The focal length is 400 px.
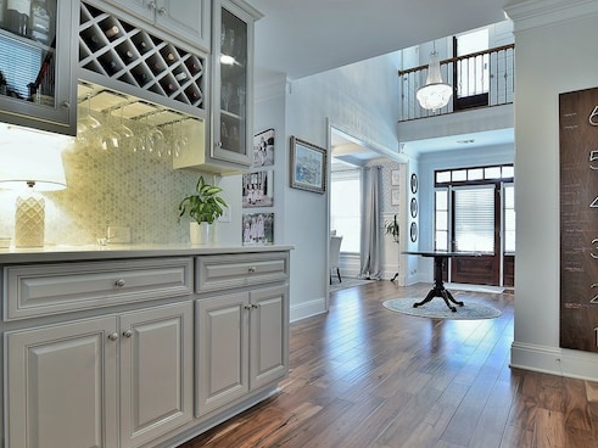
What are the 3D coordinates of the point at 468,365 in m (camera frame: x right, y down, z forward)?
(1.26, 1.05, 2.99)

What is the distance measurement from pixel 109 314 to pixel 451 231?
24.3 feet

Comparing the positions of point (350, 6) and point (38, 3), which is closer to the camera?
point (38, 3)

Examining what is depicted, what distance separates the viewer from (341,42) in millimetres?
3504

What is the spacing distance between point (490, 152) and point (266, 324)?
265 inches

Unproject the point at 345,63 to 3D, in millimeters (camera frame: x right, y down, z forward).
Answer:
(458, -1591, 4010)

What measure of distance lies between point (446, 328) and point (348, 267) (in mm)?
4782

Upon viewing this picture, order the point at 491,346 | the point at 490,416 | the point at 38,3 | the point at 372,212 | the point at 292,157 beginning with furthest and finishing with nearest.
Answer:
the point at 372,212, the point at 292,157, the point at 491,346, the point at 490,416, the point at 38,3

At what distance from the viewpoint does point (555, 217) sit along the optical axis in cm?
287

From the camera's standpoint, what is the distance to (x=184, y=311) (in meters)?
1.77

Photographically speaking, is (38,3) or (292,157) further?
(292,157)

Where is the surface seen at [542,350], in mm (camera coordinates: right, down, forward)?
(1735, 900, 2885)

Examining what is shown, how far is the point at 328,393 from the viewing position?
2423 millimetres

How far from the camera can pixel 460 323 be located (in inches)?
173

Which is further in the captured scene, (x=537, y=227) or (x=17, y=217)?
(x=537, y=227)

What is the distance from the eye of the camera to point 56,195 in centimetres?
186

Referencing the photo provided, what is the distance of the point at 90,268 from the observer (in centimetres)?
142

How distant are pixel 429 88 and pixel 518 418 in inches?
163

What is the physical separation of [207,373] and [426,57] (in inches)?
315

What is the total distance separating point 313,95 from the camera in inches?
191

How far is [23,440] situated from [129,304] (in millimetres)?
525

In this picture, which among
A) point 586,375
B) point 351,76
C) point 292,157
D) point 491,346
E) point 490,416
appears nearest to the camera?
point 490,416

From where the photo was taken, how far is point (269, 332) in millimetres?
2271
